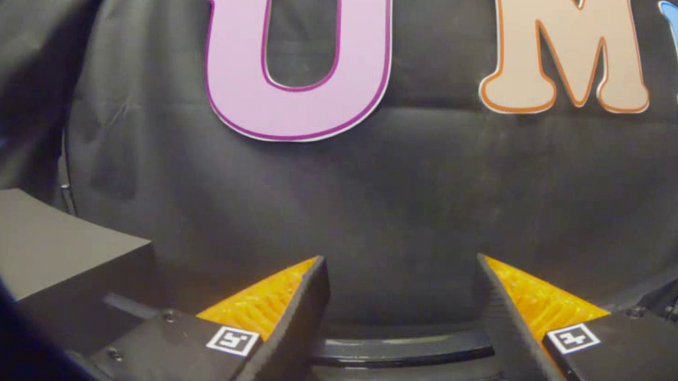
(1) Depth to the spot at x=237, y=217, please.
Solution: 32.2 centimeters
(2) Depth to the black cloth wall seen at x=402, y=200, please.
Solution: 29.2 centimeters
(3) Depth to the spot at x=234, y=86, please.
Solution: 28.9 centimeters
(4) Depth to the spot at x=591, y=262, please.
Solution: 28.7 centimeters
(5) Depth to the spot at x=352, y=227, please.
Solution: 30.6 centimeters
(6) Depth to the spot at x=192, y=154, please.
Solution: 31.4 centimeters
